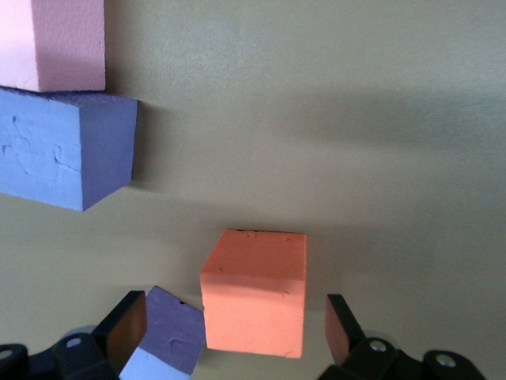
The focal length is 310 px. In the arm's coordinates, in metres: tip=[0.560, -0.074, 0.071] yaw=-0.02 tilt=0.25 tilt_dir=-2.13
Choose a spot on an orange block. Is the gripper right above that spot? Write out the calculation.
Orange block: at (254, 272)
Where the gripper would land: (241, 289)
Gap right in the picture ~ 0.007 m
Gap up in the picture ~ 0.009 m
Picture right, in the arm's axes = (cos(yaw), sin(yaw)) = (cos(-0.02), sin(-0.02)) = (1.000, -0.020)
Picture up, in the arm's axes = (-sin(yaw), cos(yaw)) = (0.020, 1.000)
Move = gap right * picture right + gap up * picture up = 0.007 * (1.000, -0.020) + 0.009 * (0.020, 1.000) = (0.007, 0.009) m
Goal = tip + move = (0.560, -0.074) + (0.007, 0.009) = (0.567, -0.065) m
Length of the move = sqrt(0.007**2 + 0.009**2) = 0.011 m
Lined up (within 0.02 m)? 0.011 < 0.02, so yes
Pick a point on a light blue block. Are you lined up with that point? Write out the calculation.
Light blue block: at (67, 142)
Where the gripper would land: (241, 289)
Gap right in the picture ~ -0.093 m
Gap up in the picture ~ 0.087 m
Picture right, in the arm's axes = (cos(yaw), sin(yaw)) = (cos(-0.02), sin(-0.02)) = (1.000, -0.020)
Picture up, in the arm's axes = (-sin(yaw), cos(yaw)) = (0.020, 1.000)
Move = gap right * picture right + gap up * picture up = -0.093 * (1.000, -0.020) + 0.087 * (0.020, 1.000) = (-0.091, 0.089) m
Goal = tip + move = (0.560, -0.074) + (-0.091, 0.089) = (0.469, 0.015) m
Length of the move = sqrt((-0.091)**2 + 0.089**2) = 0.127 m
Lined up (within 0.02 m)? 0.127 >= 0.02, so no
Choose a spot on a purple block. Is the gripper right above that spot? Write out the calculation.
Purple block: at (175, 338)
Where the gripper would land: (241, 289)
Gap right in the picture ~ -0.059 m
Gap up in the picture ~ -0.066 m
Picture right, in the arm's axes = (cos(yaw), sin(yaw)) = (cos(-0.02), sin(-0.02)) = (1.000, -0.020)
Picture up, in the arm's axes = (-sin(yaw), cos(yaw)) = (0.020, 1.000)
Move = gap right * picture right + gap up * picture up = -0.059 * (1.000, -0.020) + (-0.066) * (0.020, 1.000) = (-0.060, -0.065) m
Goal = tip + move = (0.560, -0.074) + (-0.060, -0.065) = (0.500, -0.139) m
Length of the move = sqrt((-0.060)**2 + (-0.065)**2) = 0.088 m
Lined up (within 0.02 m)? 0.088 >= 0.02, so no
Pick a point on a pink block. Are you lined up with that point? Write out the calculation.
Pink block: at (51, 39)
Where the gripper would land: (241, 289)
Gap right in the picture ~ -0.098 m
Gap up in the picture ~ 0.139 m
Picture right, in the arm's axes = (cos(yaw), sin(yaw)) = (cos(-0.02), sin(-0.02)) = (1.000, -0.020)
Picture up, in the arm's axes = (-sin(yaw), cos(yaw)) = (0.020, 1.000)
Move = gap right * picture right + gap up * picture up = -0.098 * (1.000, -0.020) + 0.139 * (0.020, 1.000) = (-0.095, 0.141) m
Goal = tip + move = (0.560, -0.074) + (-0.095, 0.141) = (0.465, 0.067) m
Length of the move = sqrt((-0.095)**2 + 0.141**2) = 0.170 m
Lined up (within 0.02 m)? 0.170 >= 0.02, so no
